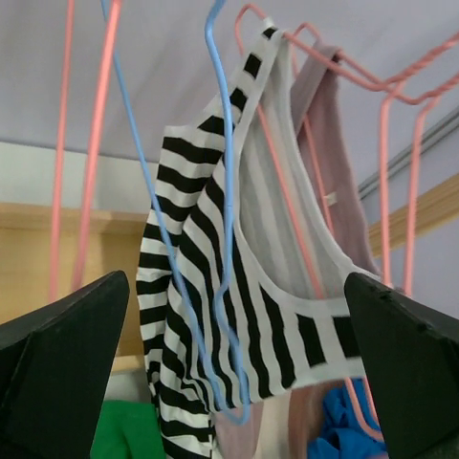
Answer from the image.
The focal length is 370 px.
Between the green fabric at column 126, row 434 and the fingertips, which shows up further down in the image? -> the green fabric at column 126, row 434
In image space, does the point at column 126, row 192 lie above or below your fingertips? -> above
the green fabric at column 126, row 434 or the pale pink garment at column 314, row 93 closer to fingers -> pale pink garment
